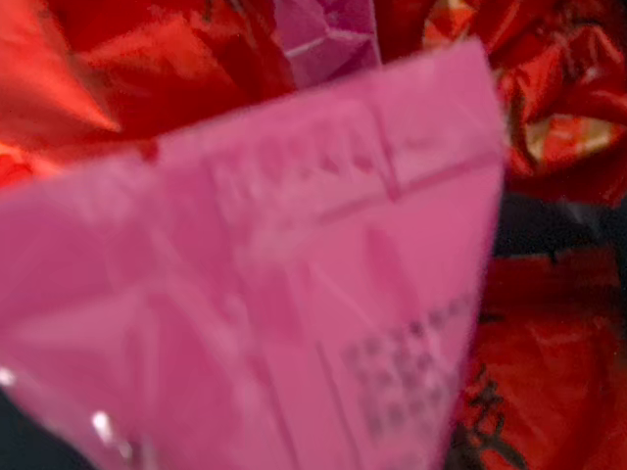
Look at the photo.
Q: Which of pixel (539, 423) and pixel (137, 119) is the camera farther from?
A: pixel (539, 423)
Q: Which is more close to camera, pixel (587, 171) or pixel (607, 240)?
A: pixel (587, 171)
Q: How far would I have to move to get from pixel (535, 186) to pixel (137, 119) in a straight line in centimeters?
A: 7.0
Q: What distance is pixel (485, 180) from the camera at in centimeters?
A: 6.3
